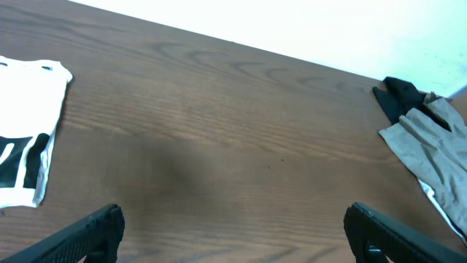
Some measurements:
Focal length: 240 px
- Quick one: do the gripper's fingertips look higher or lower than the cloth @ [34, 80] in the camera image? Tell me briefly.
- The gripper's fingertips are lower in the camera image.
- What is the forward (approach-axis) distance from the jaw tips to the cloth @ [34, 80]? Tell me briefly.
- The along-axis distance from the fingertips to the cloth @ [34, 80] works out to 29.4 centimetres.
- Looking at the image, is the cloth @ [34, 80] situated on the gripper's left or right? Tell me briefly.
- The lateral correction needed for the cloth @ [34, 80] is to the left.
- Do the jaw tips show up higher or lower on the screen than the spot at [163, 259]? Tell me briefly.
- The jaw tips are higher in the picture.
